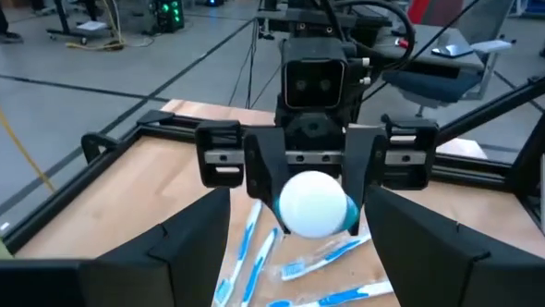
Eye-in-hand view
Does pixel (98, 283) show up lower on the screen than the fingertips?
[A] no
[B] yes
B

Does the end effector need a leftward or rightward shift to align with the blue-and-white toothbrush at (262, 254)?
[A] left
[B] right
A

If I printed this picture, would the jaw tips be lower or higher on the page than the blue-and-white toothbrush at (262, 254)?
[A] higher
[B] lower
A

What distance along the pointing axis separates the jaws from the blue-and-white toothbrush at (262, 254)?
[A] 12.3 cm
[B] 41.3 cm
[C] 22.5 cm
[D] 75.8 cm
C

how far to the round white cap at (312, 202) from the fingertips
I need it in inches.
0.4 in

